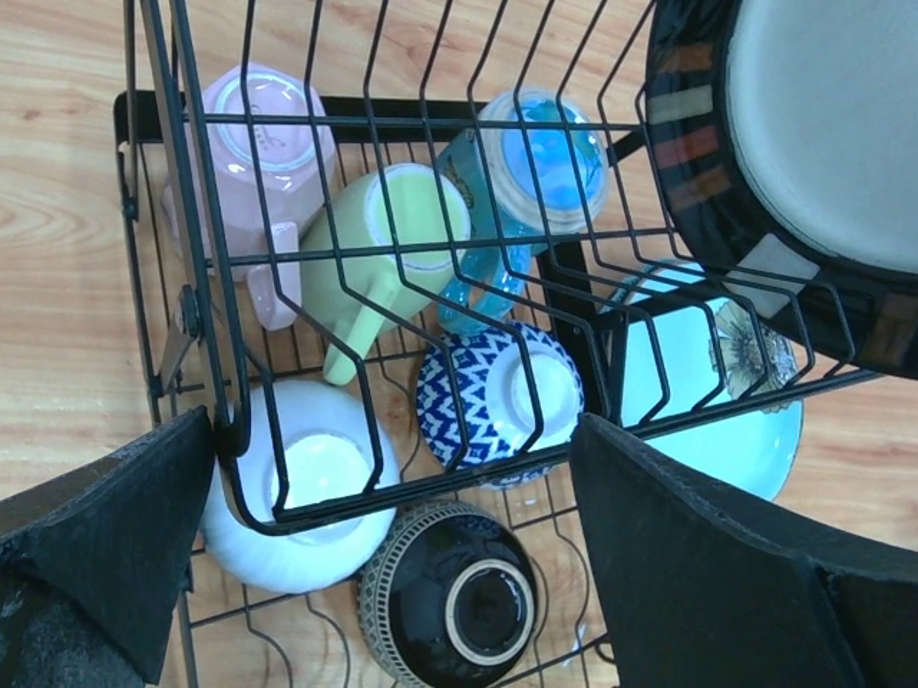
Query: If this image loads line by line from the top down, which of the blue mug at (472, 161) or the green mug at (346, 316) appears on screen first?
Result: the blue mug
Query: Which way should the gripper drift, right or left, to bump into the pink mug at (281, 142)?
Result: left
Query: Suppose the gripper picks items starting from the bottom of the frame and working up. Which of the pink mug at (281, 142) or the green mug at (346, 316) does it pick second?
Result: the pink mug
